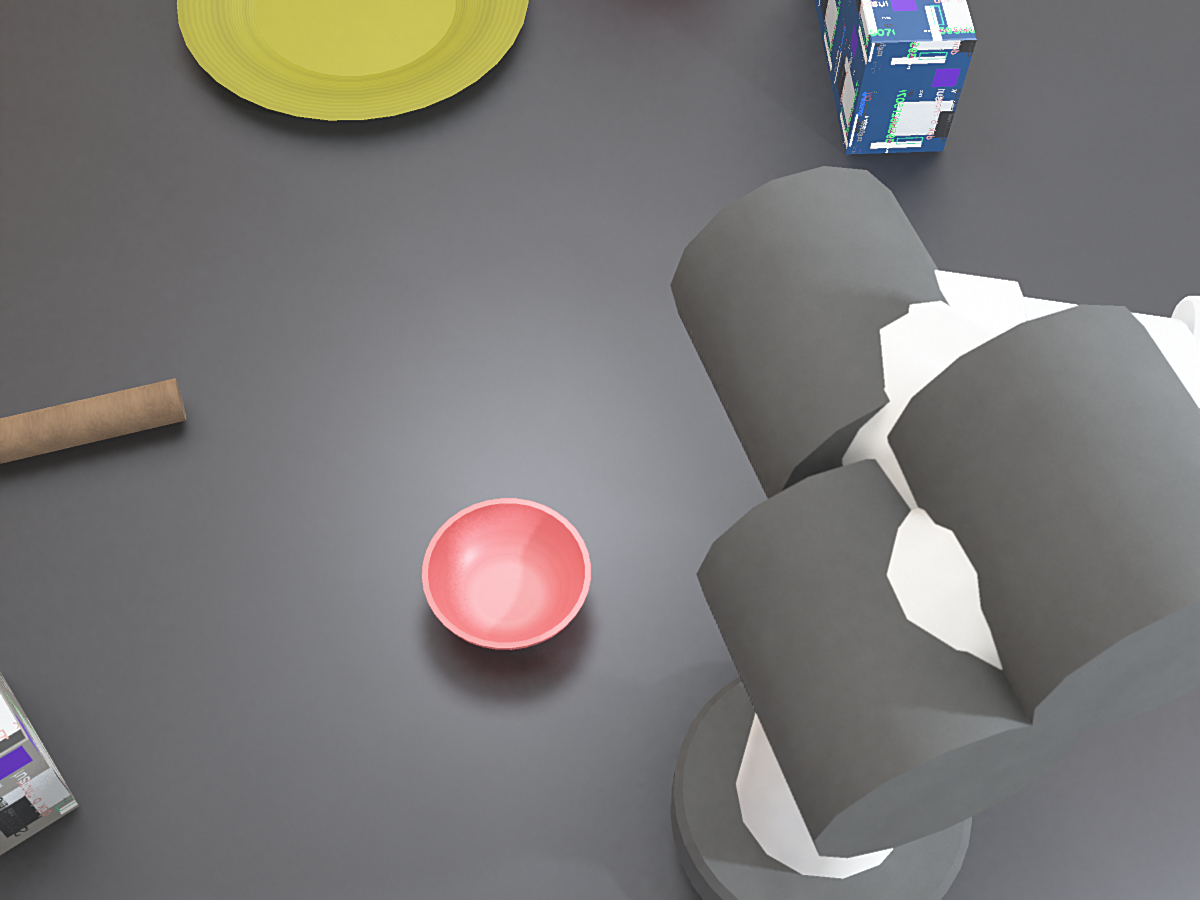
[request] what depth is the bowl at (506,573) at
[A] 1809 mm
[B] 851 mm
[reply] [B] 851 mm
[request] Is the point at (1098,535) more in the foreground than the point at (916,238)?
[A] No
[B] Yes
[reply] [B] Yes
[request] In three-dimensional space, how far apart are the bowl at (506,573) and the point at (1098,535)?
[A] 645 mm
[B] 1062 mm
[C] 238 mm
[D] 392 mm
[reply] [D] 392 mm
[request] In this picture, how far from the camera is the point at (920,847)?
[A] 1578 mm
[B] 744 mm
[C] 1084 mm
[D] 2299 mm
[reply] [B] 744 mm
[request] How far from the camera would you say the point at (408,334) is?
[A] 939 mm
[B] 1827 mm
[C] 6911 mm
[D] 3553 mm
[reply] [A] 939 mm
